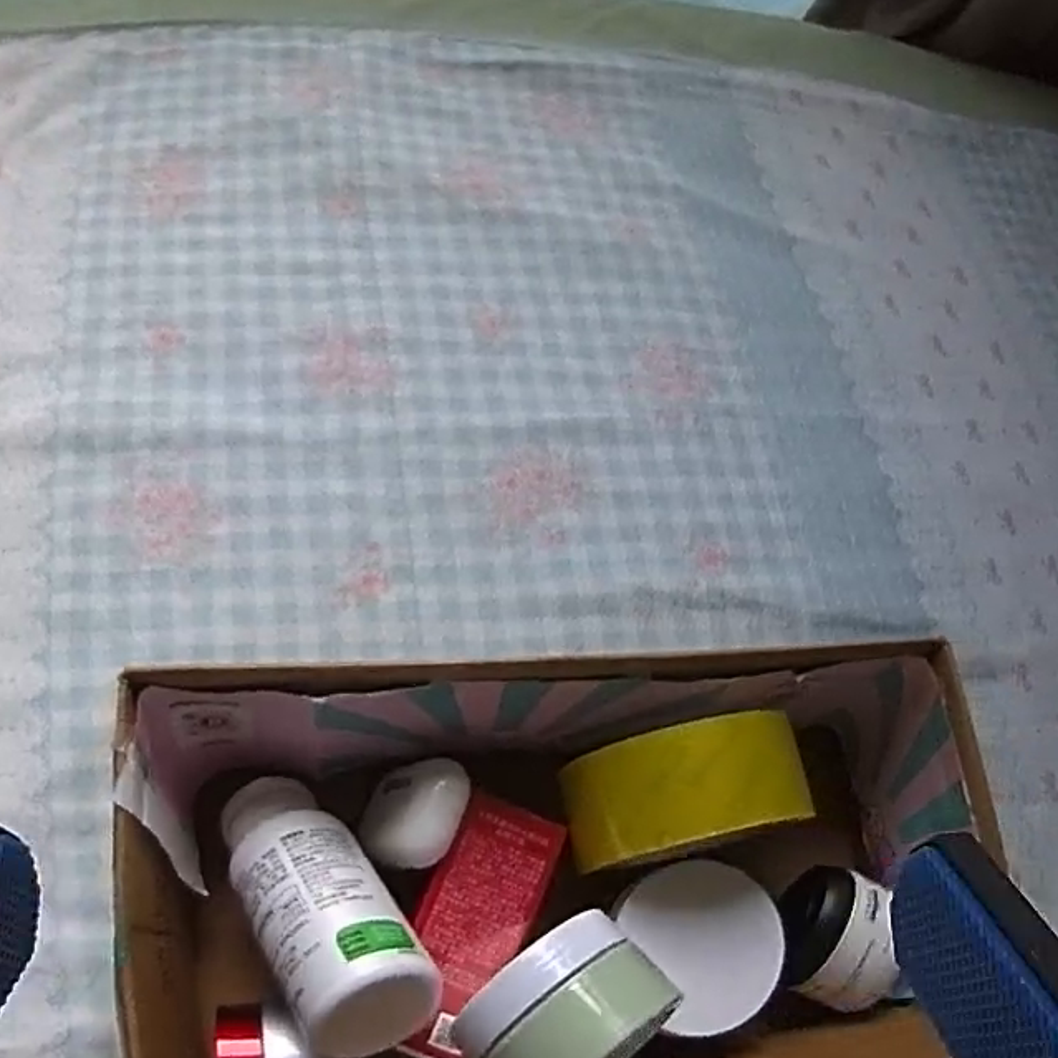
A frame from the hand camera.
Question: How wide is the yellow tape roll, so I know how far to open the claw?
Answer: The yellow tape roll: about 0.044 m.

Question: How long is the yellow tape roll at its longest point?
Answer: 0.088 m or so.

Question: Between the white bottle seen at (x=353, y=971) and the cardboard box, which is at greater depth?
Answer: The cardboard box is the more distant one.

